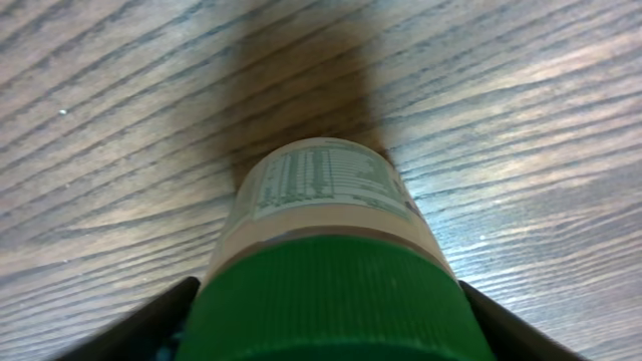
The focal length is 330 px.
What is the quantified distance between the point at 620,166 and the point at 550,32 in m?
0.065

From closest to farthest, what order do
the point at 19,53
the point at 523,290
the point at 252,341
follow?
the point at 252,341
the point at 19,53
the point at 523,290

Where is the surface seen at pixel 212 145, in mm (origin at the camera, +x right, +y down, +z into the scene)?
(-40, -13, 120)

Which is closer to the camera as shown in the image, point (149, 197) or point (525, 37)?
point (525, 37)

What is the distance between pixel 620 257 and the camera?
149 mm

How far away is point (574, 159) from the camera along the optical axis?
0.412 ft

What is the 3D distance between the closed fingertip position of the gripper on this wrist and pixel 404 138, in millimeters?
64

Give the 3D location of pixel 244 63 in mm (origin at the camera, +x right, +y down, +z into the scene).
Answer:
(-26, -39, 107)

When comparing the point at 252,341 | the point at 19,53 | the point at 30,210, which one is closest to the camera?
the point at 252,341

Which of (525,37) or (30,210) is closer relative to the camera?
(525,37)

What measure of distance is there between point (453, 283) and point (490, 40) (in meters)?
0.081

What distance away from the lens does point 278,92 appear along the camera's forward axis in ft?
0.365

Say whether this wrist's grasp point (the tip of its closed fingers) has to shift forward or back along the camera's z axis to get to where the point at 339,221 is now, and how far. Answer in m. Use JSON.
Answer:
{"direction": "back", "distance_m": 0.027}

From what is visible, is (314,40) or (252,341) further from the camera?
(314,40)

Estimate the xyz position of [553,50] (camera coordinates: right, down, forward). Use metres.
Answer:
(0.077, -0.043, 0.107)

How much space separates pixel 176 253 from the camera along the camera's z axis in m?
0.141

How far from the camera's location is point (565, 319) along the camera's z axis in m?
0.167

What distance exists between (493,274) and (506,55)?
0.098 m

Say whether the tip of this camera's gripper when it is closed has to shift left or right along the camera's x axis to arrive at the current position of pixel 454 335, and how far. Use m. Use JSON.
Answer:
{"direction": "right", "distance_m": 0.022}

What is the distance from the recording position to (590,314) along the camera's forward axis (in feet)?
0.544

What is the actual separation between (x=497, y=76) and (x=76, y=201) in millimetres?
164

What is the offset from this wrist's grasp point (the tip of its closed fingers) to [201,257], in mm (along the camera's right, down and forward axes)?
(-52, 0, 47)

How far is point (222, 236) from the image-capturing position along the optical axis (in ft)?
0.273

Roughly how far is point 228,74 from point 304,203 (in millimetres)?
59

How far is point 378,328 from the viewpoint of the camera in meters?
0.048

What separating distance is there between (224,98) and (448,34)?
77 millimetres

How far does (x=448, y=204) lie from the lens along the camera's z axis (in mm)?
133
